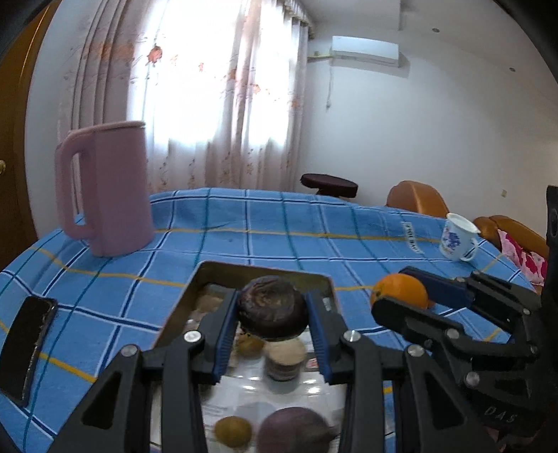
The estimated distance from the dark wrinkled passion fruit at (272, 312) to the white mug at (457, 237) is 52.1 centimeters.
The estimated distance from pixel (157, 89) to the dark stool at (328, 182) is 173.2 centimeters.
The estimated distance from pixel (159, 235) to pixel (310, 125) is 253.6 centimeters.
